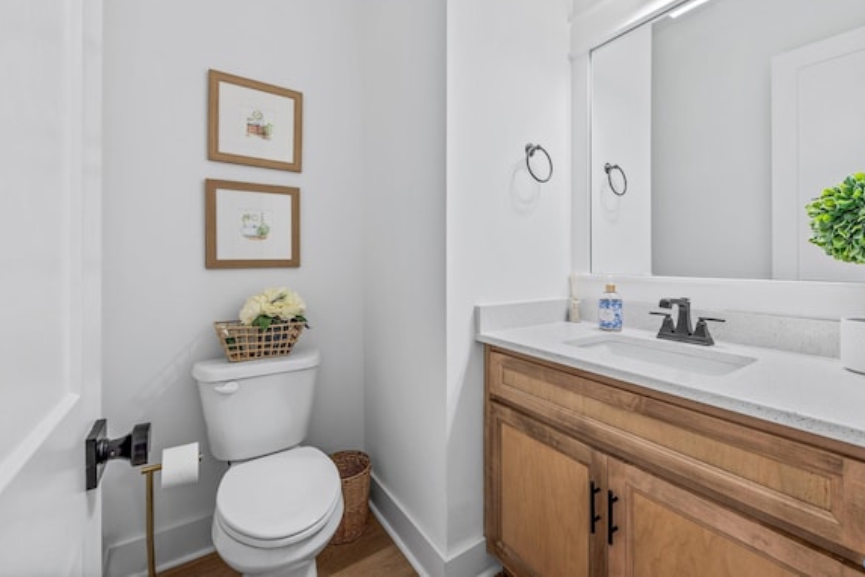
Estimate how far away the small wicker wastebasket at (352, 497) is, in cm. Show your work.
Endpoints: (349, 449), (353, 541)
Real size ≈ 37.4 cm
Apparent size = √((353 - 349)² + (541 - 449)²) = 92 px
Focal length ≈ 400 px
Depth = focal length · real size / apparent size = 400 · 37.4 / 92 = 162.6 cm
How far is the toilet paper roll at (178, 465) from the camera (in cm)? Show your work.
Endpoints: (180, 445), (180, 484)
Real size ≈ 6.9 cm
Apparent size = 484 - 445 = 39 px
Depth = focal length · real size / apparent size = 400 · 6.9 / 39 = 70.8 cm
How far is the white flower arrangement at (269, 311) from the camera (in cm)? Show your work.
Endpoints: (239, 310), (307, 309)
Real size ≈ 26.2 cm
Apparent size = √((307 - 239)² + (310 - 309)²) = 68 px
Depth = focal length · real size / apparent size = 400 · 26.2 / 68 = 154.1 cm
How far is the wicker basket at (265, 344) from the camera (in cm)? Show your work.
Endpoints: (214, 328), (307, 328)
Real size ≈ 34.8 cm
Apparent size = 307 - 214 = 93 px
Depth = focal length · real size / apparent size = 400 · 34.8 / 93 = 149.7 cm
